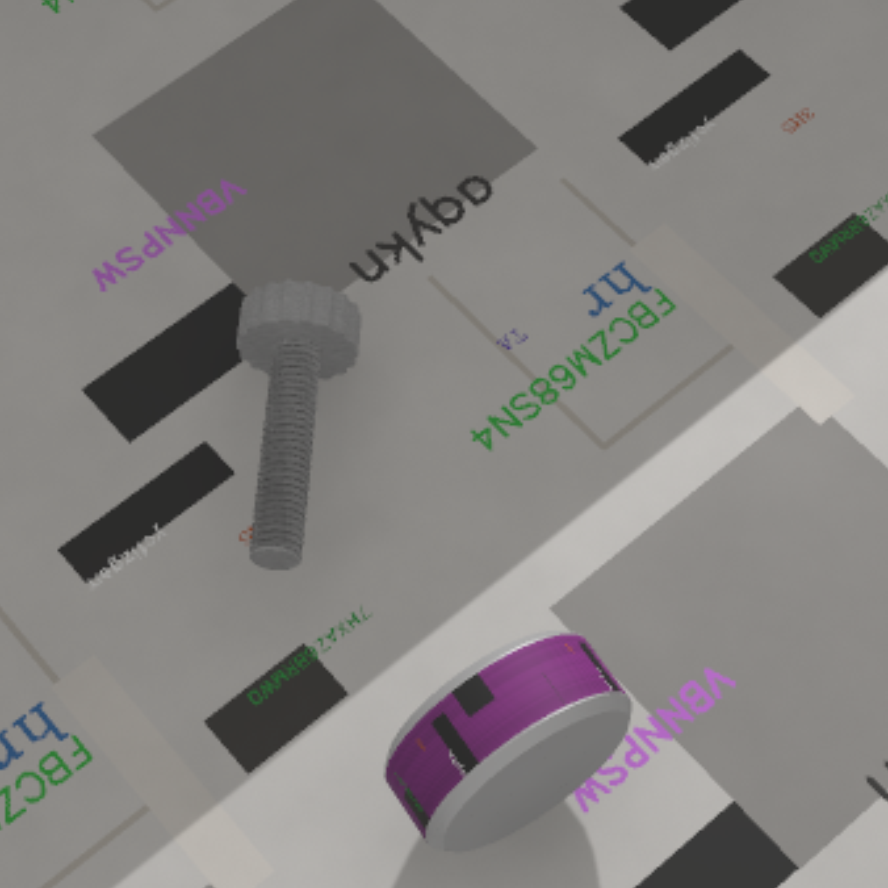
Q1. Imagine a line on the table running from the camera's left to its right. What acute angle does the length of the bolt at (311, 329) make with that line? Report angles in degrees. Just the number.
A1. 87

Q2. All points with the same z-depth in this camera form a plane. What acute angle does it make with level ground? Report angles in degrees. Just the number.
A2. 28

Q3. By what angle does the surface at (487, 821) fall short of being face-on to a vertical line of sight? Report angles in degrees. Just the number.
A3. 90

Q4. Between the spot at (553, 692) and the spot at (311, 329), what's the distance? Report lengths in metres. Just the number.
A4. 0.19

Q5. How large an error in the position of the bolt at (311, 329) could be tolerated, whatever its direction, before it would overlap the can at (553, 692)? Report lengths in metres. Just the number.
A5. 0.09

